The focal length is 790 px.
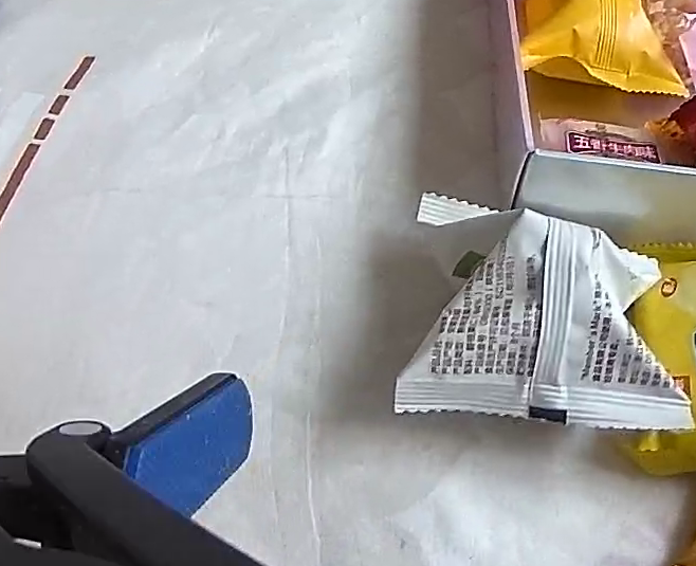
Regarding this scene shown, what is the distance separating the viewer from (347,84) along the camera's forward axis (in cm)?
31.0

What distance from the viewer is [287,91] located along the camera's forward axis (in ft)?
1.000

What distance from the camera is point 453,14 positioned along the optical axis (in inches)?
13.72

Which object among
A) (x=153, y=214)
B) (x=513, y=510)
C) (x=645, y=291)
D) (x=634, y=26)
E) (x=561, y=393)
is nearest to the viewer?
(x=561, y=393)

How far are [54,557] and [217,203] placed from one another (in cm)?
20.4

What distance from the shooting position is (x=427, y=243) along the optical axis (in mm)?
261

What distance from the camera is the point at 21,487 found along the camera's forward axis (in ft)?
0.302

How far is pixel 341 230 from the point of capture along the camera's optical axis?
26.4cm

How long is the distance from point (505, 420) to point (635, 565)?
0.186 ft

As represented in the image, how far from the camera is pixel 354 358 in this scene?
0.235 meters

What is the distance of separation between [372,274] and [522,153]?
0.201 feet

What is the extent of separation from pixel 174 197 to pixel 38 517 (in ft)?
0.609

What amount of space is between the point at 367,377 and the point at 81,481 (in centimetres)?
14.8

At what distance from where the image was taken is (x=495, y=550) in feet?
0.654

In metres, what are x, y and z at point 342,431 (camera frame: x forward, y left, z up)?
(0.220, 0.002, -0.042)

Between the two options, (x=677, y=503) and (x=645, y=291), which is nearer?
(x=677, y=503)

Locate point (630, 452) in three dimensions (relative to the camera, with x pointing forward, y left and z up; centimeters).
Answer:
(21.1, -7.9, -5.0)

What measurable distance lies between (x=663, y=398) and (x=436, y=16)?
22.4 cm

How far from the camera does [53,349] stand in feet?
0.751

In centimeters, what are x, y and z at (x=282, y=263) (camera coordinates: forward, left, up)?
(25.5, 2.1, 0.6)

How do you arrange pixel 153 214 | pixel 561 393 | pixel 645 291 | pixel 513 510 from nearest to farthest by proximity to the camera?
pixel 561 393
pixel 513 510
pixel 645 291
pixel 153 214

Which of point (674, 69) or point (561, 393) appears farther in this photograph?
point (674, 69)
